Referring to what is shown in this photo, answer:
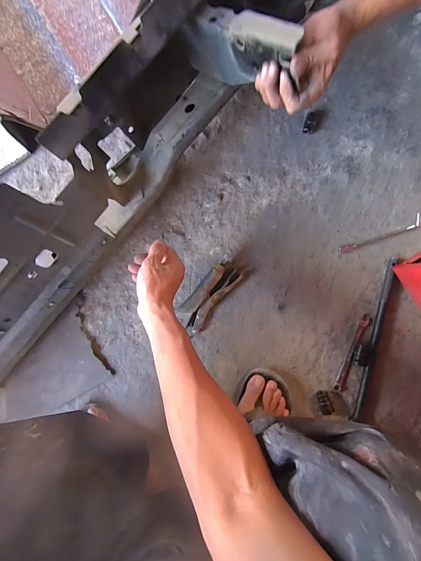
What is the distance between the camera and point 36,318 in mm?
544

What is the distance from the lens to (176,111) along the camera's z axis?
1.804 feet

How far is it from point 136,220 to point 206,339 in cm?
28.0

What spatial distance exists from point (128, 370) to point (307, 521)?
18.17 inches

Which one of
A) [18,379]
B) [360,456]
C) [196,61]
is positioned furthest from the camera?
[18,379]

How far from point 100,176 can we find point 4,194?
188mm

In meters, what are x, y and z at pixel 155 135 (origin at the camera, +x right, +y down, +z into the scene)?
(-0.102, -0.272, 0.550)

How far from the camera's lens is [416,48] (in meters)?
0.567

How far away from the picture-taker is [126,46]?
14.67 inches

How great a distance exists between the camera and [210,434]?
1.009ft

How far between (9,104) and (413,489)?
0.830 m

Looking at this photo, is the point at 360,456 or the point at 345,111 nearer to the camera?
the point at 360,456

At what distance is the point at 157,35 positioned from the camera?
0.388 metres

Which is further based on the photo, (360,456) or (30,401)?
(30,401)

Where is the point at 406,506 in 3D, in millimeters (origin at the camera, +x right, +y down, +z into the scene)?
(134, 153, 205)

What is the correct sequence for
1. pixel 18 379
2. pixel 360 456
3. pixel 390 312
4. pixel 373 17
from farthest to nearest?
pixel 18 379 → pixel 390 312 → pixel 373 17 → pixel 360 456

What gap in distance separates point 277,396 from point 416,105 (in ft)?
2.082

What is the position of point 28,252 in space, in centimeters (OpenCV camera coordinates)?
(-28.3, -4.4, 46.6)

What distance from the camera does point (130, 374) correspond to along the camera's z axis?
0.636 meters

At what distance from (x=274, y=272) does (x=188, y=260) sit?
0.597ft

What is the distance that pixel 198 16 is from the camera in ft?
1.365

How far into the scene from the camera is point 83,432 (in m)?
0.476
